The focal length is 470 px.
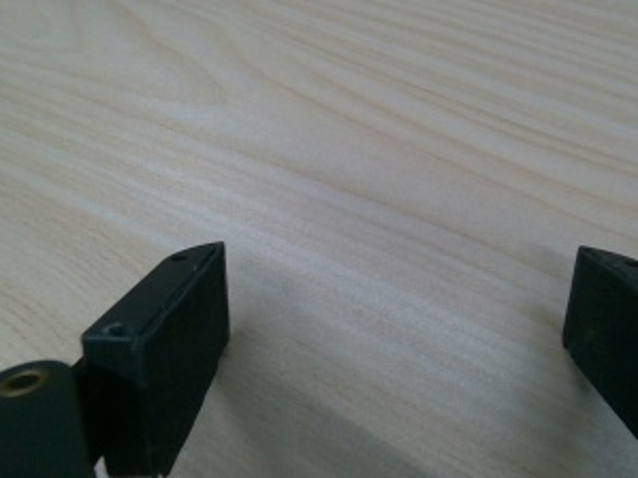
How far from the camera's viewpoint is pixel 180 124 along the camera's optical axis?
0.139m

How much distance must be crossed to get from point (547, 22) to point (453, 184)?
79 mm

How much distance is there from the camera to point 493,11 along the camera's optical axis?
0.157m

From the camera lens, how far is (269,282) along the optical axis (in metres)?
0.113

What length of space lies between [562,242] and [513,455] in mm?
53

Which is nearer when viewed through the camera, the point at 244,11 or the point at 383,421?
the point at 383,421

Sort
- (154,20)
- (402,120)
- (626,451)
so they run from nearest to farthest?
1. (626,451)
2. (402,120)
3. (154,20)

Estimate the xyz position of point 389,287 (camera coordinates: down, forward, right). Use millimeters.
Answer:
(11, 110, 17)

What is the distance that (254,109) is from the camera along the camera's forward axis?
14.1 cm

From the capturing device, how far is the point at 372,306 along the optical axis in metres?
0.108

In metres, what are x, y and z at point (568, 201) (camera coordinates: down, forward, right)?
(-0.010, 0.118, 0.066)

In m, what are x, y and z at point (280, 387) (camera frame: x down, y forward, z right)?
(0.032, 0.101, -0.008)

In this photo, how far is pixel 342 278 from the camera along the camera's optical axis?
112mm

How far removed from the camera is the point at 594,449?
0.090 meters

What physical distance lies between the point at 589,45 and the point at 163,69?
0.458 ft

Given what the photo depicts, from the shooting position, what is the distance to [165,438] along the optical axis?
67mm

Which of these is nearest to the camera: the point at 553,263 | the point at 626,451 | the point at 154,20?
the point at 626,451

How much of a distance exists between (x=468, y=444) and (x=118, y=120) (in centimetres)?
12.8

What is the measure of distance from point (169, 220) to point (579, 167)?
11.2 centimetres

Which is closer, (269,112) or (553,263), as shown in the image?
(553,263)

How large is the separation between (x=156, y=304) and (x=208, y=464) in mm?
44

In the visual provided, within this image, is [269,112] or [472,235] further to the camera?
[269,112]

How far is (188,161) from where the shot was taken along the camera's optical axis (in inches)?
5.21
